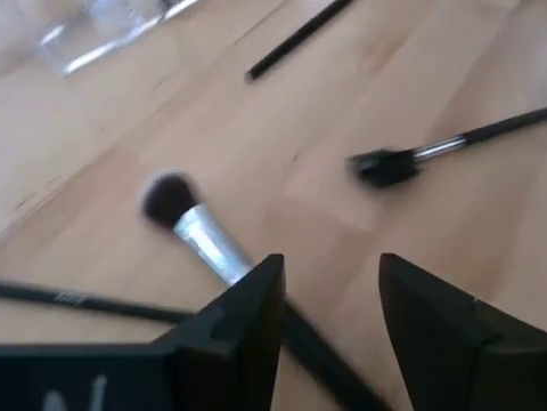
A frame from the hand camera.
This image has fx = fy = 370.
Tap the black-handled makeup brush seen at <383, 167> on its left side, camera view. Does the black-handled makeup brush seen at <383, 167> end up farther or closer, relative to the thin dark brush seen at <170, 199>?

Farther.

Pulling a string tight with the thin dark brush seen at <170, 199> as the anchor and the black-handled makeup brush seen at <383, 167> as the far end, which way does it stretch in the image, left or right?

Right.

